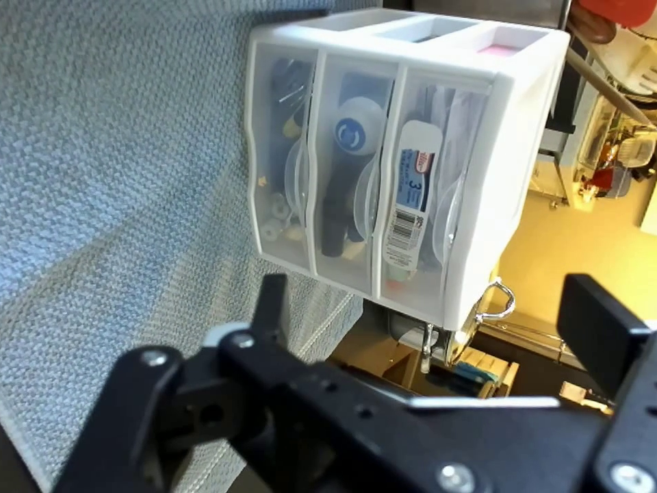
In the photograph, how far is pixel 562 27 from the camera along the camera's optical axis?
17.86 inches

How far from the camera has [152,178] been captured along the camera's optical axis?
0.289m

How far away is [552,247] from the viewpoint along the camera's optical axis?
3.848 meters

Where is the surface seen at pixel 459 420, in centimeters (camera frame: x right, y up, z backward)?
(2.4, -3.2, -9.2)

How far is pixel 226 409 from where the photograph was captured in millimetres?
116

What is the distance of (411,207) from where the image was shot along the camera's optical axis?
314mm

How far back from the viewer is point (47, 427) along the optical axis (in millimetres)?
277

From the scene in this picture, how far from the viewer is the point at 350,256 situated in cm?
35.9

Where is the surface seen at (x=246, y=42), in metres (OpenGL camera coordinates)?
(-0.053, 0.131, -0.324)

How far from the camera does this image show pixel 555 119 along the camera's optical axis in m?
1.401

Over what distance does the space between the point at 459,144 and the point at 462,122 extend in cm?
1.2

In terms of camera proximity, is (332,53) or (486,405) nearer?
(486,405)

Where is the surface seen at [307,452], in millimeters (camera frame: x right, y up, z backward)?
(-4, -42, -102)

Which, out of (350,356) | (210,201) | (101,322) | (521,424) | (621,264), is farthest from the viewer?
(621,264)

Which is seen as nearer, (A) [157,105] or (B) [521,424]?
(B) [521,424]

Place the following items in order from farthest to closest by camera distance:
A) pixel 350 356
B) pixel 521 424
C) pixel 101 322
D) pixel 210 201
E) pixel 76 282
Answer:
pixel 350 356
pixel 210 201
pixel 101 322
pixel 76 282
pixel 521 424

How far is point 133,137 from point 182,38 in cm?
6.1

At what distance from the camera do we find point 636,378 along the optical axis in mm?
94

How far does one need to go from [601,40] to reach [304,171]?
39.9cm

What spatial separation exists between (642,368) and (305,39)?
0.271m

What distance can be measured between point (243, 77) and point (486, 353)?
12.119ft

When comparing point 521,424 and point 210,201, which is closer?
point 521,424

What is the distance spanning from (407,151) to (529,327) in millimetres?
3825
